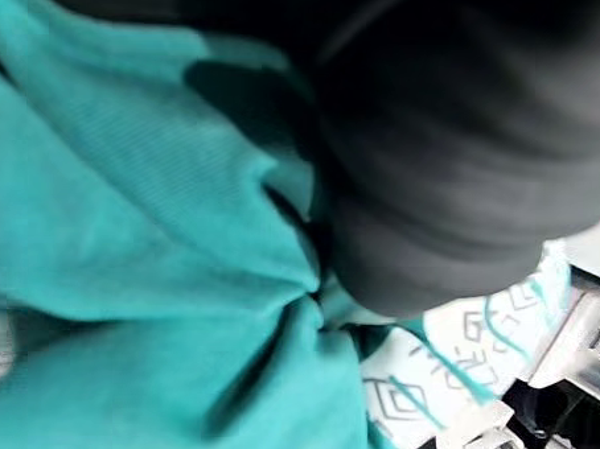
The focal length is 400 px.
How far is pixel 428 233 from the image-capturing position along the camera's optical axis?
0.086 m

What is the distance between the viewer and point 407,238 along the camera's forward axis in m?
0.086

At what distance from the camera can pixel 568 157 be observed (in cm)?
7.6

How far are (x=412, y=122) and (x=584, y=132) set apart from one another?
0.029 metres

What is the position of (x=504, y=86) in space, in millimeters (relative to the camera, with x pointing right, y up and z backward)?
(33, 22, -68)

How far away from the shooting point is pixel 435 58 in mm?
70

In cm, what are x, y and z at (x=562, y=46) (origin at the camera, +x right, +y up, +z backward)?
(3.9, 2.6, -6.3)

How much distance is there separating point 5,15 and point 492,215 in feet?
0.341

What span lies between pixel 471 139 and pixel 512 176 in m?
0.012

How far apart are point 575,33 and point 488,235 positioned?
0.125 ft

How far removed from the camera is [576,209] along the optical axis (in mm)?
86

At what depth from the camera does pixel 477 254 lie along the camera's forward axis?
0.293ft

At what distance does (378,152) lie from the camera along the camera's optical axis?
81 millimetres

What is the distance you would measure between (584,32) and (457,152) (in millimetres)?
24

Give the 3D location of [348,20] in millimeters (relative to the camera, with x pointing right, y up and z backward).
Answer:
(8, 35, -73)

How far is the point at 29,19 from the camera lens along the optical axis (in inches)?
3.19

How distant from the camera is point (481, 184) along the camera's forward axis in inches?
3.10
